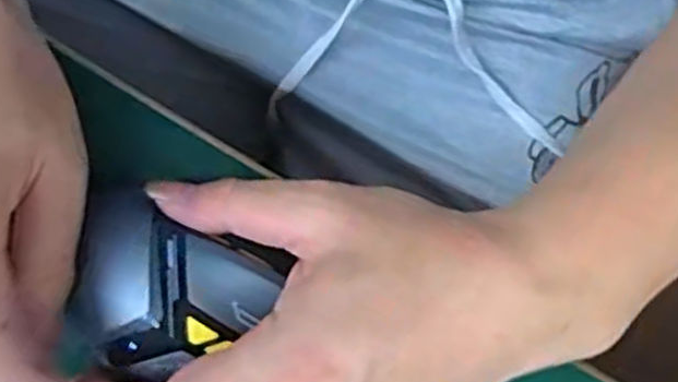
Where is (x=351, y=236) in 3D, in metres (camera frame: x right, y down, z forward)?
(0.003, 0.014, 0.274)

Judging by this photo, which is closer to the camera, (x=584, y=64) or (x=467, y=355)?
(x=467, y=355)

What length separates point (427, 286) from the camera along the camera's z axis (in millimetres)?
266

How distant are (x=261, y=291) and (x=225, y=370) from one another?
0.126 ft

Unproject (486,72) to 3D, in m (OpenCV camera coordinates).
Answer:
(0.081, -0.067, 0.465)

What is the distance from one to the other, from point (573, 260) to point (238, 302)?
4.36 inches

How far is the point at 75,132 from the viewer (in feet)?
0.94

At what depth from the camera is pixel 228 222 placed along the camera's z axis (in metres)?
0.29

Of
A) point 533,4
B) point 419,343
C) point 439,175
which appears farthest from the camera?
point 439,175

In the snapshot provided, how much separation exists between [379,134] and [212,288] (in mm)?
222

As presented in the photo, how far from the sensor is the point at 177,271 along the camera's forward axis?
0.930ft

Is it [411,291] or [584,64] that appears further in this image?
[584,64]

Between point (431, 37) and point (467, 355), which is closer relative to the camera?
point (467, 355)

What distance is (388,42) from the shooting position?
0.46 meters

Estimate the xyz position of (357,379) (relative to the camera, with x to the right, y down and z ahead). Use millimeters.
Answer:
(5, 56, 261)

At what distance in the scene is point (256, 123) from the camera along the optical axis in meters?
0.50

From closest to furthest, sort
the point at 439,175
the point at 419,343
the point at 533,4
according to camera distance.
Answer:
the point at 419,343, the point at 533,4, the point at 439,175

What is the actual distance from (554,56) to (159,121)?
245 mm

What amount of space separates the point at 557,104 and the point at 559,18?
5.5 cm

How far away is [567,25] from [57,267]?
11.94 inches

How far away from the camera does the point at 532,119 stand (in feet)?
1.56

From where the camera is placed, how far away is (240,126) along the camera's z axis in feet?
1.62

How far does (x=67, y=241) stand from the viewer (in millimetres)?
278
